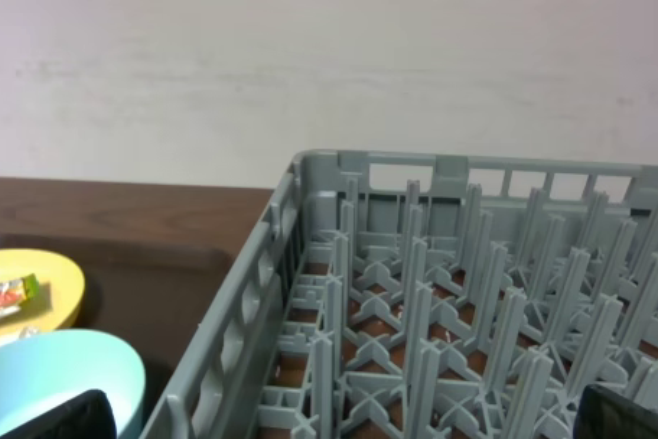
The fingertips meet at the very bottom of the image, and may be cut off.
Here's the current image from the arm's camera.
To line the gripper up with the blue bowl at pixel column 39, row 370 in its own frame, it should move 0.19 meters left and 0.11 meters down.
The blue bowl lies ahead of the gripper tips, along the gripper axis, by 0.16 meters.
